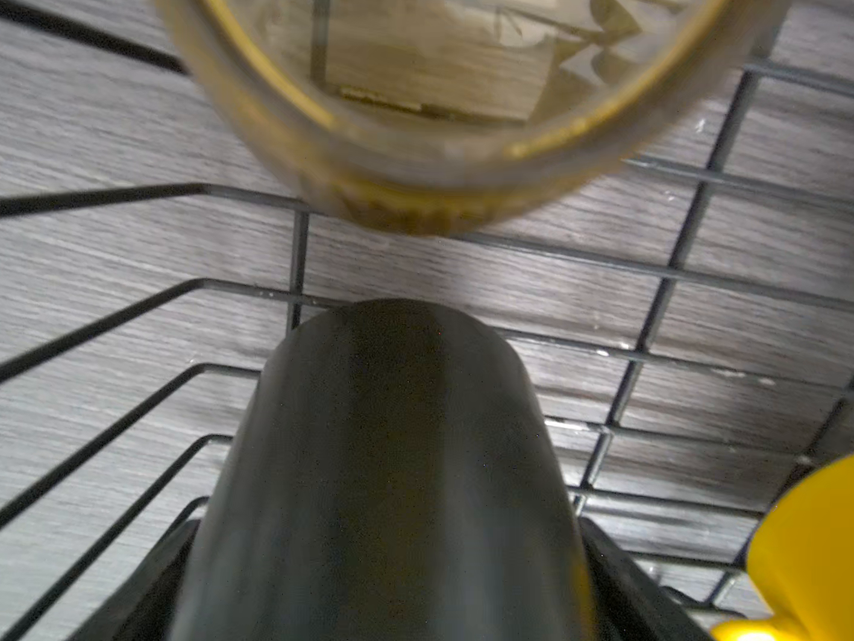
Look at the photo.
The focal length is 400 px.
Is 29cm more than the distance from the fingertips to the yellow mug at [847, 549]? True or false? true
